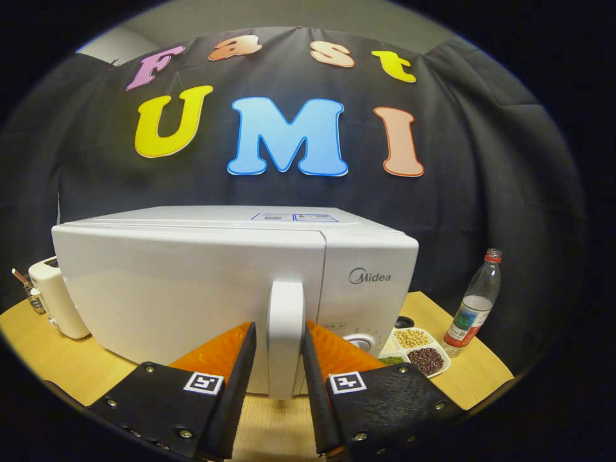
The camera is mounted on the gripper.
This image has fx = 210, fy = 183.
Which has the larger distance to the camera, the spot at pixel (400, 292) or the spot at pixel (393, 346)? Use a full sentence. Measured from the camera, the farther of the spot at pixel (400, 292) and the spot at pixel (393, 346) is the spot at pixel (393, 346).
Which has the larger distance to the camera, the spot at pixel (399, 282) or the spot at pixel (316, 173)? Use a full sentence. Measured from the camera, the farther of the spot at pixel (399, 282) and the spot at pixel (316, 173) is the spot at pixel (316, 173).
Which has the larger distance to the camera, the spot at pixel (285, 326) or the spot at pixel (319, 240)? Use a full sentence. Measured from the camera, the farther of the spot at pixel (285, 326) and the spot at pixel (319, 240) is the spot at pixel (319, 240).
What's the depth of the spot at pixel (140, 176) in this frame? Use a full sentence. Seen from the camera, the spot at pixel (140, 176) lies at a depth of 50.3cm.
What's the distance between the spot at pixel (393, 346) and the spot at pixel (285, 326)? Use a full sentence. A string stretched from the spot at pixel (393, 346) to the spot at pixel (285, 326) would measure 28.1cm.
